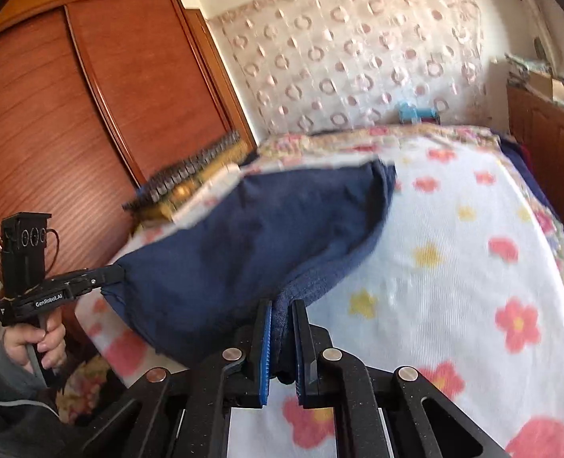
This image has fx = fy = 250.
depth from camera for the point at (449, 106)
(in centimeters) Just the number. 137
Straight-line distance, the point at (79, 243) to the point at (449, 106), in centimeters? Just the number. 234
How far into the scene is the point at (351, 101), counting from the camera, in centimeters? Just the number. 175
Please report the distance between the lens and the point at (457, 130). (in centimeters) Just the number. 100
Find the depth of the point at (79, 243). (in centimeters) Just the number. 69
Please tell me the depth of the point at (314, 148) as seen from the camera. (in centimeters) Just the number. 129
